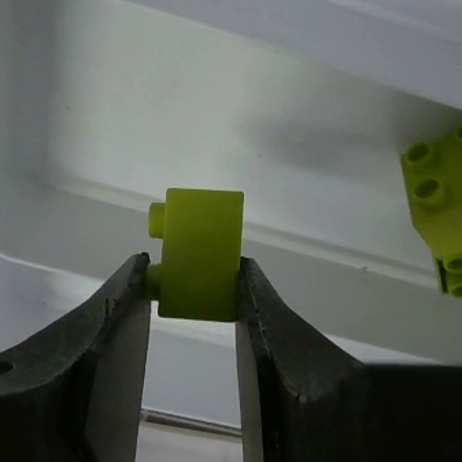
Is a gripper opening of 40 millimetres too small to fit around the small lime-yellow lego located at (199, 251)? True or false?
false
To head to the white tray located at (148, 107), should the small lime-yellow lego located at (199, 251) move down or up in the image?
up
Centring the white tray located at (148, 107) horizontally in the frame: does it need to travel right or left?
right
